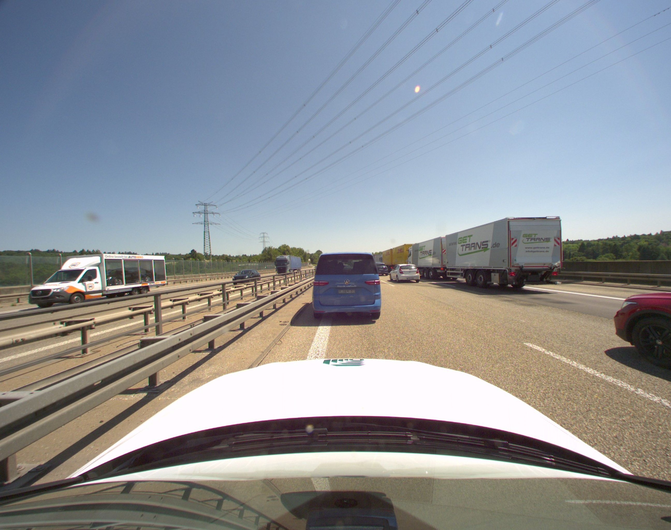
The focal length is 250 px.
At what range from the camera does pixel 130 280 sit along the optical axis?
18301mm

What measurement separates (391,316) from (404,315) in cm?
36

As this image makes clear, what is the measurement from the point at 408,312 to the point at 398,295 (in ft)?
13.6

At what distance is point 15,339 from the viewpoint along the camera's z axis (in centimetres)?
332

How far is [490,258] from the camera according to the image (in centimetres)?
1370

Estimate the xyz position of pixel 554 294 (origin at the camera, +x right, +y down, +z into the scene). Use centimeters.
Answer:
(976, 137, 1143)

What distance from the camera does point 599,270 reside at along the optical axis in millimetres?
16557

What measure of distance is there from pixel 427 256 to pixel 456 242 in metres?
6.30

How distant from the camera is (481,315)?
714 centimetres

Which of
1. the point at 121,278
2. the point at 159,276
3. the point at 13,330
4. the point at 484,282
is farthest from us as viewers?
the point at 159,276

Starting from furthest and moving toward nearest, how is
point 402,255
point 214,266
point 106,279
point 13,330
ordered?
1. point 214,266
2. point 402,255
3. point 106,279
4. point 13,330

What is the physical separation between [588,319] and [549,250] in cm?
698

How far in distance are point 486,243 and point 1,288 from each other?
1262 inches

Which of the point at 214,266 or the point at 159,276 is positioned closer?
the point at 159,276

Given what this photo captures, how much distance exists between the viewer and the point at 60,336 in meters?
4.22

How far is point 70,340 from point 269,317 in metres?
4.40

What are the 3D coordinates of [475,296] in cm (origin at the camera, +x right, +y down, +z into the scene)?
(592, 143, 1101)

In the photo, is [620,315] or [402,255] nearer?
[620,315]

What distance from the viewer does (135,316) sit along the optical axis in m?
5.75

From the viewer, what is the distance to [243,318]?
4.80 metres

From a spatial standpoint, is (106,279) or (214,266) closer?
(106,279)

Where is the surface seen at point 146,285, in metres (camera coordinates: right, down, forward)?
(-14.95, 1.68, 19.38)

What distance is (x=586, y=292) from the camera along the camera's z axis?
39.0ft
